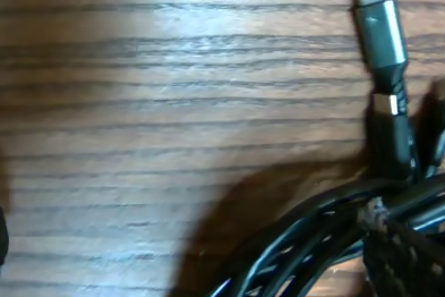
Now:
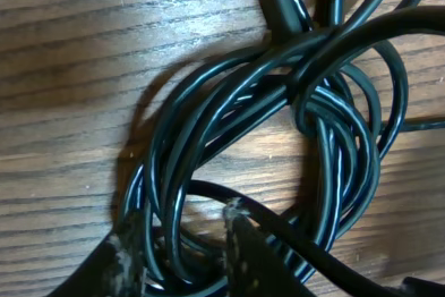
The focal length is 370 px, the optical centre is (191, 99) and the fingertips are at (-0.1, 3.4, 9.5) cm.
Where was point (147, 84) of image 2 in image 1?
[230, 183]
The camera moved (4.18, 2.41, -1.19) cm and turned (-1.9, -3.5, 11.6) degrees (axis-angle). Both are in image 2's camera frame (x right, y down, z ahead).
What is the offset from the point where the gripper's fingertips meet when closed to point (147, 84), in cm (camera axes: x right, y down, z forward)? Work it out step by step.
Match in image 1: (230, 183)
Lens distortion: small
Without the rotation = (230, 183) rotated by (1.9, 3.5, -11.6) degrees = (268, 159)
Disparity in x = 268 - 147 = 121 px
Pixels from centre = 268 - 191 = 77 px
Depth = (focal length * move right - pixels from centre * move ahead) / disparity = (370 * 4.18 - 77 * (-1.19)) / 121 = (1546.6 - (-91.63)) / 121 = 1638.23 / 121 = 13.5 cm
Right of the camera = (x - centre x) * depth / focal length = (147 - 191) * 13.5 / 370 = -1.6 cm
Down from the camera = (y - centre y) * depth / focal length = (84 - 99) * 13.5 / 370 = -0.5 cm
From the fingertips = (right, down, depth) - fingertips = (-1.6, -0.5, 13.5) - (-0.1, 3.4, 9.5) = (-1.5, -3.9, 4.0) cm
Between the fingers? no
